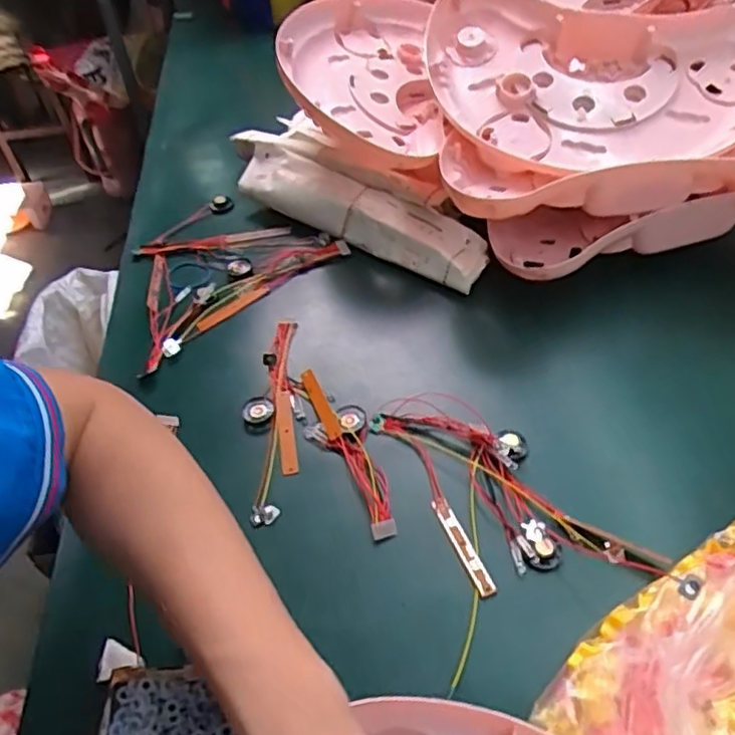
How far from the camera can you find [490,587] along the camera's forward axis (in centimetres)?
44.7

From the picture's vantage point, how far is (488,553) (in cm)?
46.7

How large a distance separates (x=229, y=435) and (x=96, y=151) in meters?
1.683

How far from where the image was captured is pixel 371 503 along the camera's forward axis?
490mm

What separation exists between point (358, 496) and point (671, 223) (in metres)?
0.374

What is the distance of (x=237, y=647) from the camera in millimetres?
293

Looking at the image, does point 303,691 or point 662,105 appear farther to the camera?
point 662,105

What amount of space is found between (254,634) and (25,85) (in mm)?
2239

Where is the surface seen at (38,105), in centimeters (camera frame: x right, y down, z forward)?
(-104.2, -82.8, 208.6)

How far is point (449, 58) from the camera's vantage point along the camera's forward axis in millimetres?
736

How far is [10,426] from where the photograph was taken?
12.01 inches

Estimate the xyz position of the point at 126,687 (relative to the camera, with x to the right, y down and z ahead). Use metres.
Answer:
(-0.143, 0.189, 0.390)

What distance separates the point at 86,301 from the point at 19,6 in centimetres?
119.0

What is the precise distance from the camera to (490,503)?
0.495 meters

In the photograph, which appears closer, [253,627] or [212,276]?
[253,627]

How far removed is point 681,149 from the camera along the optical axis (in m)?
0.628

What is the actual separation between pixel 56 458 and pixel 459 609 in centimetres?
26.9

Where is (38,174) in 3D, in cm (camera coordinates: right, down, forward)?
(-110.8, -65.2, 222.0)

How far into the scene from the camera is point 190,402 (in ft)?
1.867

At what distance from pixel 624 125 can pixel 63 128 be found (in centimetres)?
193.9

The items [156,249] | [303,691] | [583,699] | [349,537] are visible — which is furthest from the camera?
[156,249]

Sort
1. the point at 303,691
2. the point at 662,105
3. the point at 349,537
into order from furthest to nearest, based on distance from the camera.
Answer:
the point at 662,105, the point at 349,537, the point at 303,691
